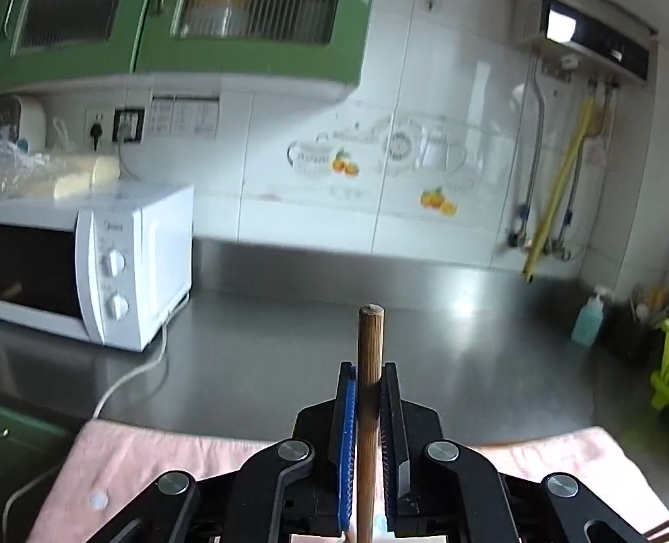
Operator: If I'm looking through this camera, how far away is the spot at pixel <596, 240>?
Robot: Roughly 938mm.
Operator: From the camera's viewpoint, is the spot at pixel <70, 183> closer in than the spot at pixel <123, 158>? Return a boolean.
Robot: true
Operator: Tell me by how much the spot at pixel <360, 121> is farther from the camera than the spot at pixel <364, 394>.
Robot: It's 737mm deeper.
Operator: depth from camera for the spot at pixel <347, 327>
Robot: 833mm from the camera.
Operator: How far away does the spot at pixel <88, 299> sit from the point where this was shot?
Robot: Its depth is about 548mm.
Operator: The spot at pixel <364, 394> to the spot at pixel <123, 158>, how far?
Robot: My estimate is 945mm.
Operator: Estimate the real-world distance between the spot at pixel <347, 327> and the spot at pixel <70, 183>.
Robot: Just about 641mm.
